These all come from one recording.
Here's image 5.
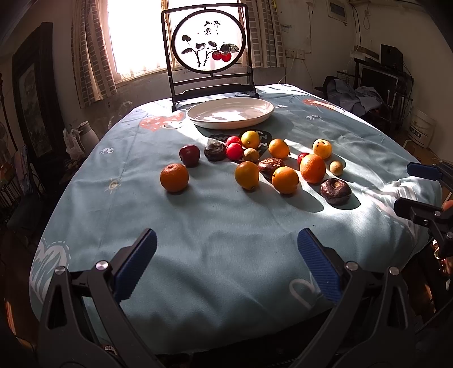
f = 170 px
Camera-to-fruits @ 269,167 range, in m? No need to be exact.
The camera is separated from the fruits @ 269,167 by 0.26 m.
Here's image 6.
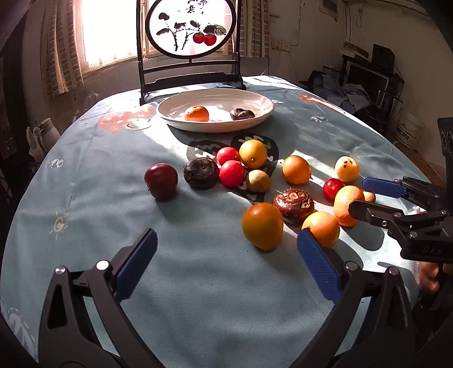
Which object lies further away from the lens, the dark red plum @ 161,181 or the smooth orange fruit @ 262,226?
Seen from the camera, of the dark red plum @ 161,181 and the smooth orange fruit @ 262,226 the further one is the dark red plum.
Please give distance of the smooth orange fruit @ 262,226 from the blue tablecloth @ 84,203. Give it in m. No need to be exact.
distance from the smooth orange fruit @ 262,226 to the blue tablecloth @ 84,203 is roughly 0.23 m
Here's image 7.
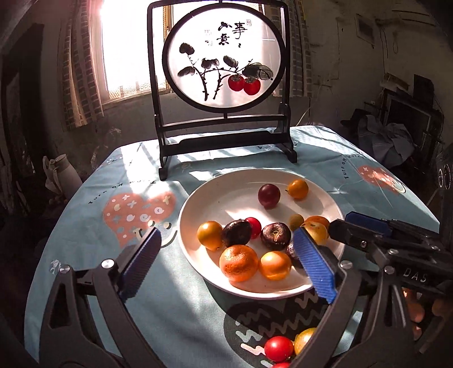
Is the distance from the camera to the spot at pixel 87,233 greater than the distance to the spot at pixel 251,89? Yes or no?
no
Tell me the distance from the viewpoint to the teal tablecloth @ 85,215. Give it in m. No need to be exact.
The teal tablecloth @ 85,215 sits 0.27 m from the camera.
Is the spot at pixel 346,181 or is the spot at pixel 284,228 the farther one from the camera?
For the spot at pixel 346,181 versus the spot at pixel 284,228, the deeper object is the spot at pixel 346,181.
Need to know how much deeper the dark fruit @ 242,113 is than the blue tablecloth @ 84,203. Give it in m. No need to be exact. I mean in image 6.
Along the optical axis, the dark fruit @ 242,113 is offset behind the blue tablecloth @ 84,203 by 0.13 m.
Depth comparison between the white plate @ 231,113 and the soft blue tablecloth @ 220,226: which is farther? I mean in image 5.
Between the white plate @ 231,113 and the soft blue tablecloth @ 220,226, the object deeper in the scene is the white plate.
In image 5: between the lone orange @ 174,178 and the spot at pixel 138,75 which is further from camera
Between the lone orange @ 174,178 and the spot at pixel 138,75, the one lying at greater depth is the spot at pixel 138,75.
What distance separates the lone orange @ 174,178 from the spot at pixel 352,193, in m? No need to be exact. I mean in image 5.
From the lone orange @ 174,178 to the spot at pixel 352,193 it is 0.27 m.
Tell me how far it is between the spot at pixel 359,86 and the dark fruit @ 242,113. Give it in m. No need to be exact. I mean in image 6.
As the crow flies, the spot at pixel 359,86 to the dark fruit @ 242,113 is 1.40 m.
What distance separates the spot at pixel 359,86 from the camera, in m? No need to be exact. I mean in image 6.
The spot at pixel 359,86 lies at roughly 0.95 m from the camera.
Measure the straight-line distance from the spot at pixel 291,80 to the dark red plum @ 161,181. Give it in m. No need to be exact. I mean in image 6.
The distance of the spot at pixel 291,80 from the dark red plum @ 161,181 is about 1.48 m.
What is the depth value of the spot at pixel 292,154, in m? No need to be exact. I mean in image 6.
The spot at pixel 292,154 has a depth from the camera of 0.27 m.
